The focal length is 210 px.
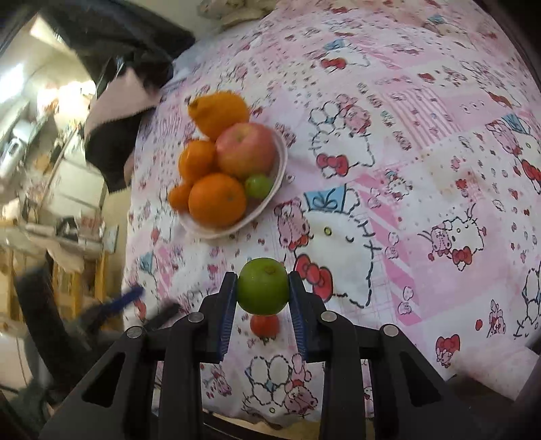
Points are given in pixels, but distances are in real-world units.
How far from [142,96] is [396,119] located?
69.5cm

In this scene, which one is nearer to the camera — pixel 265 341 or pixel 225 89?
pixel 265 341

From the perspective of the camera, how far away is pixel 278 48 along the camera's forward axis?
1.242ft

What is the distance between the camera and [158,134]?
50.5 centimetres

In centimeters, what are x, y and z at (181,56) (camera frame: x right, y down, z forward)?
(-50.4, -104.8, 90.8)

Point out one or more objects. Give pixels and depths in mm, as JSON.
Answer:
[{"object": "pink cartoon-print cloth", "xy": [423, 176], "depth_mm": 173}, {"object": "small red tomato", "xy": [264, 326], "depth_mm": 197}, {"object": "white plate", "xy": [279, 169], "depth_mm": 257}, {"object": "pink apple", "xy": [245, 149], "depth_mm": 240}, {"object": "small green fruit", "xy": [263, 286], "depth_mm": 110}]

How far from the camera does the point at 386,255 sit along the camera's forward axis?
17.5 cm

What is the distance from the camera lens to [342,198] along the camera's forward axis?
0.719 feet

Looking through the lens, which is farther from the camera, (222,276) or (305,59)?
(305,59)

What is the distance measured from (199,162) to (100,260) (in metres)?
1.591

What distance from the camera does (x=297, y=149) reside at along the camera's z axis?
0.273 m

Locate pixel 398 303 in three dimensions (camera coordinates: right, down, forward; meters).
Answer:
(0.126, 0.073, 0.154)

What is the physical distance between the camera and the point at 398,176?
19.0cm

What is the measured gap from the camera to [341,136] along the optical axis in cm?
24.6

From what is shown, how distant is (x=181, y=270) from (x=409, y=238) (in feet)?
1.019

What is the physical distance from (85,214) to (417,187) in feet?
8.837

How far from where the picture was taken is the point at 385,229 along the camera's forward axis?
7.22 inches

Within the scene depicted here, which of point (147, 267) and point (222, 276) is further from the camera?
point (147, 267)
